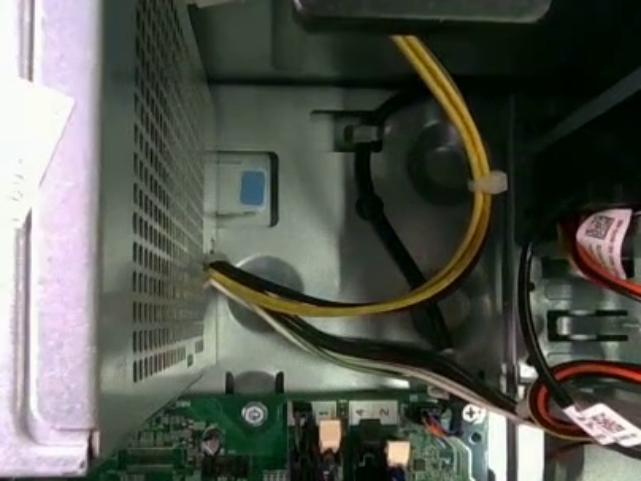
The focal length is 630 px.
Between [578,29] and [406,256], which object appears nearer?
[578,29]

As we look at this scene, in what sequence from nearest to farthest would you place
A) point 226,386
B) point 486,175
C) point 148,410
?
point 148,410 → point 486,175 → point 226,386

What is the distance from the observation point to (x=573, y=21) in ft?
0.577

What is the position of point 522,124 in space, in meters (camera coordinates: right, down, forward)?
(0.071, -0.041, 0.229)

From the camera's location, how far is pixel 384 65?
0.212 m

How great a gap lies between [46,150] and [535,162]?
7.44 inches

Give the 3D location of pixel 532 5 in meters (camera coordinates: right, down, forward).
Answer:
(0.025, -0.027, 0.077)

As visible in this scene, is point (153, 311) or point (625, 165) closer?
point (153, 311)

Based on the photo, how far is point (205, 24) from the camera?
18.0cm

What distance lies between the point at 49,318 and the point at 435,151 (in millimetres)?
184

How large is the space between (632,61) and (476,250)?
0.291ft

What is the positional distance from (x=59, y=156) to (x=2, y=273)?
0.014 m

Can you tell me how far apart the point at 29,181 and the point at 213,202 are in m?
0.142

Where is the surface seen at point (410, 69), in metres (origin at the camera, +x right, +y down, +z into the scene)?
(0.029, -0.056, 0.213)

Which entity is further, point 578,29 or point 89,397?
point 578,29

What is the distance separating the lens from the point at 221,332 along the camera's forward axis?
0.711 ft

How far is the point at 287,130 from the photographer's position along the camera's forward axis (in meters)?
0.228

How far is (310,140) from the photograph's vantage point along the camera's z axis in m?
0.228

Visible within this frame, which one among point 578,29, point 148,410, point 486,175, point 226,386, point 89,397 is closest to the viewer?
point 89,397

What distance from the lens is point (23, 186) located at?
0.221 ft

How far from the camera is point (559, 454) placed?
0.223m

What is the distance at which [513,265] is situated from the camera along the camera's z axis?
0.224m

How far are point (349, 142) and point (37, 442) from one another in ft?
0.580
